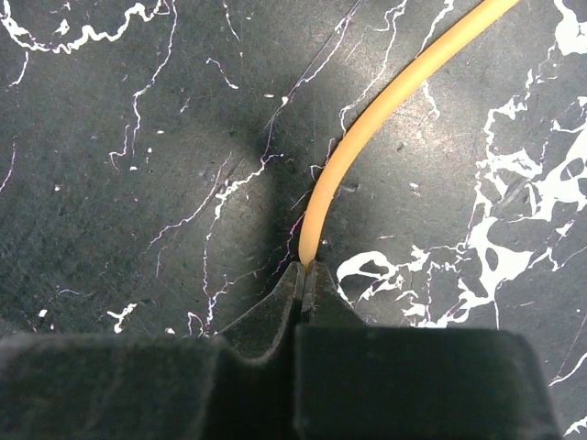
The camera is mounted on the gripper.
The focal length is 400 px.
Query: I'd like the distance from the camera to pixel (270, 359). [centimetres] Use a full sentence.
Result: The camera sees pixel (270, 359) at a depth of 4.7 centimetres.
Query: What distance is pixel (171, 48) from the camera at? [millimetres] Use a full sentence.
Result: In camera coordinates, pixel (171, 48) has a depth of 134 millimetres.
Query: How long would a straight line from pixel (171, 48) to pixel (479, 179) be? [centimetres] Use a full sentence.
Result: In the real scene, pixel (171, 48) and pixel (479, 179) are separated by 11.5 centimetres, point to point.
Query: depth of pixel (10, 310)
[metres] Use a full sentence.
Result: The camera is separated from pixel (10, 310) by 0.166 metres.
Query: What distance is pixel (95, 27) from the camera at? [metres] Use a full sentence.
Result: Pixel (95, 27) appears at a camera distance of 0.134 metres.
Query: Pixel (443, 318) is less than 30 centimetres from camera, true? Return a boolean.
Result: true
